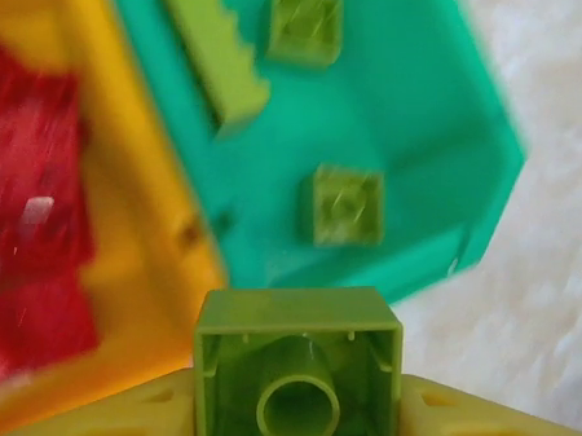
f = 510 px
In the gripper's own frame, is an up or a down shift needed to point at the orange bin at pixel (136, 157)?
up
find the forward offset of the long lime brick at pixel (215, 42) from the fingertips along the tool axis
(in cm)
14.0
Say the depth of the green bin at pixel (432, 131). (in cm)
21.4
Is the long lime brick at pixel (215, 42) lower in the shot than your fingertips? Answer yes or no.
No
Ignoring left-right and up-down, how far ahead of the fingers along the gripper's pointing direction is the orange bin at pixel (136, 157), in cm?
6.6
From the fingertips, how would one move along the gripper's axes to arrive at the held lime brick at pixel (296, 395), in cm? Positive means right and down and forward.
(0.0, -0.4, -0.3)
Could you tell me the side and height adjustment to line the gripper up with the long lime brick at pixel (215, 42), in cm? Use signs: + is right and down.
(-3.3, -4.4)
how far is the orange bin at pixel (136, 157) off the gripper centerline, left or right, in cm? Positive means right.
-4.6
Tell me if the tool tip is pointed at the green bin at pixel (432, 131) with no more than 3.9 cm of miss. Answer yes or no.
No
